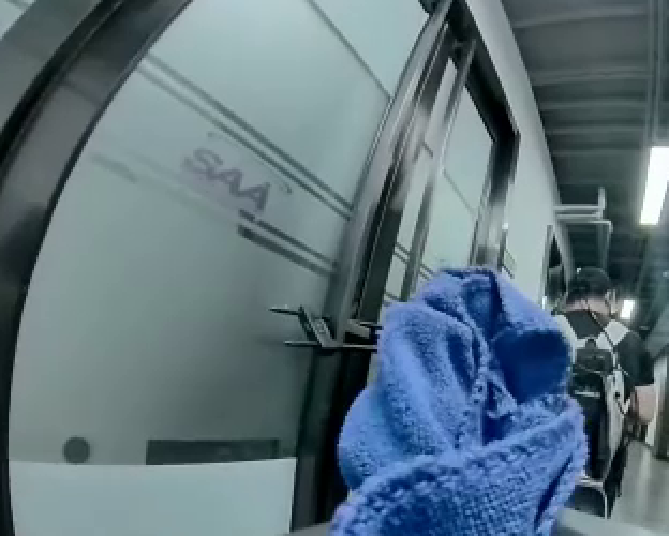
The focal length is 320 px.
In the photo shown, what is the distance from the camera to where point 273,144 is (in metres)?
0.773

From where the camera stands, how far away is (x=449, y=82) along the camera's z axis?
1.341m

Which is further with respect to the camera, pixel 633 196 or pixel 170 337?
pixel 633 196

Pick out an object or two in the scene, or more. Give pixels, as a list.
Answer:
- blue cloth [453, 515]

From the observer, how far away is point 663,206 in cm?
244.3

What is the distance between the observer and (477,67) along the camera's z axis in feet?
4.827

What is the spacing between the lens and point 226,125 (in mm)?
694

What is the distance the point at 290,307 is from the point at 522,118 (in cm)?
218.0

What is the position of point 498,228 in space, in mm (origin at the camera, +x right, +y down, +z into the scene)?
(848, -249, 1607)

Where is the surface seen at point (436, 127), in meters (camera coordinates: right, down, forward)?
(0.364, -0.573, 1.252)

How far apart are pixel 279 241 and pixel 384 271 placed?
36.3cm

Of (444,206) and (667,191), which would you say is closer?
(444,206)

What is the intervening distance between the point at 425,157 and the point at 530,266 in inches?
59.10

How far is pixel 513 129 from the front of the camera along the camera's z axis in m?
1.768

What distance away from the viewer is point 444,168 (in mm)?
1319

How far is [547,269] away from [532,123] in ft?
4.282

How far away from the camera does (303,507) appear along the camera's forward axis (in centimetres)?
68.7
